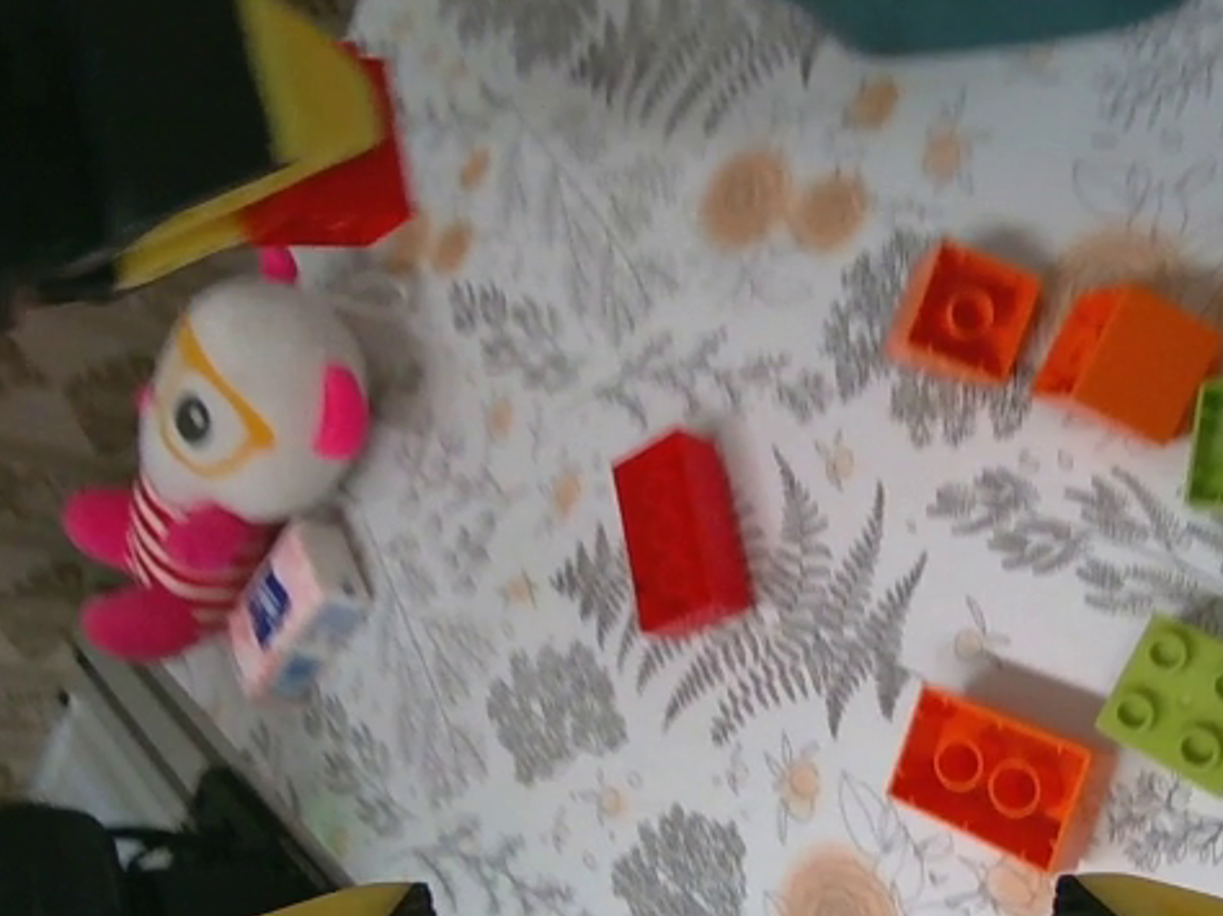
Carrying the red lego at pixel [690, 574] to the small lime brick at pixel [1195, 703] means a horizontal move to the right in the frame.
Left/right direction to push the orange lego at pixel [1131, 359] to the red lego at pixel [690, 574]: left.
Considering only the image's vertical axis, the way the orange lego at pixel [1131, 359] lies from the small lime brick at pixel [1195, 703] is up.
For the orange lego at pixel [1131, 359] versus the red lego at pixel [690, 574] in the camera frame, the vertical direction is up.
